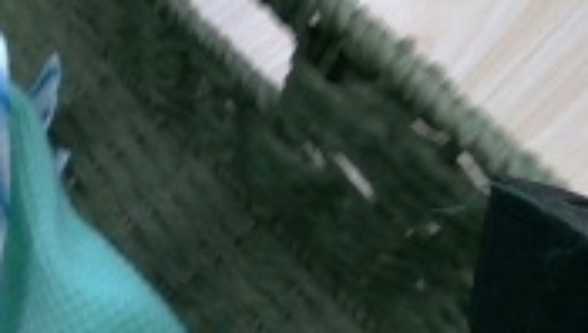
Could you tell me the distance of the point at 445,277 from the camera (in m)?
0.17

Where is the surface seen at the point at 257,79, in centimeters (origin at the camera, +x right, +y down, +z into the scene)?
(-0.9, -2.1, 17.6)

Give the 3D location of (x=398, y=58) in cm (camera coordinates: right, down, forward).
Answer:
(1.6, -1.8, 12.7)

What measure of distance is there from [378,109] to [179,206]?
106mm

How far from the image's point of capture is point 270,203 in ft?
0.72

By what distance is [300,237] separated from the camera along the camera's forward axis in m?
0.22

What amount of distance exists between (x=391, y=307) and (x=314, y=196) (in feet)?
0.12

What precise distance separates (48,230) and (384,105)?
78mm

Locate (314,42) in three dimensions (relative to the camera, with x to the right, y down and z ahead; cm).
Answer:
(0.3, -2.3, 13.9)

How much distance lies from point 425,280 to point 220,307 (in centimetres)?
7.0

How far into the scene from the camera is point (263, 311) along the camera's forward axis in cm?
22.2

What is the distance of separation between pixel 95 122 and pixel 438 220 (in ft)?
0.42

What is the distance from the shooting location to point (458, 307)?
16.9cm

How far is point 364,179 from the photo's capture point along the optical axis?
0.16m

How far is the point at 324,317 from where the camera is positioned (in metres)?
0.23

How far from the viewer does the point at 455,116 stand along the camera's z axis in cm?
12.6

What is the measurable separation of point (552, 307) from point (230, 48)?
0.351 feet

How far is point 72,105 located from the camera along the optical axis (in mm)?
234
